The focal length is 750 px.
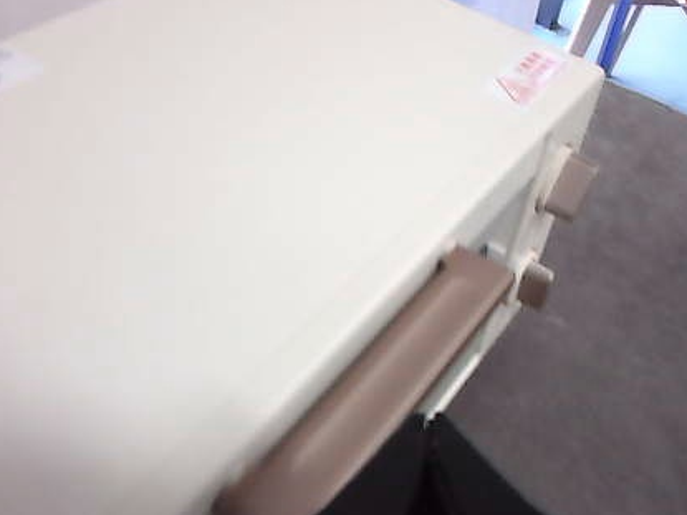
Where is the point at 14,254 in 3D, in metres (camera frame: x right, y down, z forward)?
(-0.102, -0.001, 0.250)

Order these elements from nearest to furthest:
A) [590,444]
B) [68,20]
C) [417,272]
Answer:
[417,272], [68,20], [590,444]

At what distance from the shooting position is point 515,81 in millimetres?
344

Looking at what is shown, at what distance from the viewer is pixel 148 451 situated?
0.203 metres

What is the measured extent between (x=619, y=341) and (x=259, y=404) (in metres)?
0.361

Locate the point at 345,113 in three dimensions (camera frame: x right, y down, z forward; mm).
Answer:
(1, -60, 317)

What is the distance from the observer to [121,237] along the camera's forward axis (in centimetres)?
25.7

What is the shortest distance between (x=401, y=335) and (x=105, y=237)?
0.335ft

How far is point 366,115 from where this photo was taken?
1.041 feet

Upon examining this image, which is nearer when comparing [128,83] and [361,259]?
[361,259]

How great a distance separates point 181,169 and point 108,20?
107mm

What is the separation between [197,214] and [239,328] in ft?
0.174

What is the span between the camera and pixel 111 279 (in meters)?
0.245

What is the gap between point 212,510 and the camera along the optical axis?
210 mm

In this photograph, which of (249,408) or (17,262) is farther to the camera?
(17,262)

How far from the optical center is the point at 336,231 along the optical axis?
0.267 meters

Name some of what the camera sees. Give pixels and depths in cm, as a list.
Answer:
- beige handle (371, 404): 23.3 cm

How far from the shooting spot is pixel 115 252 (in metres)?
0.252
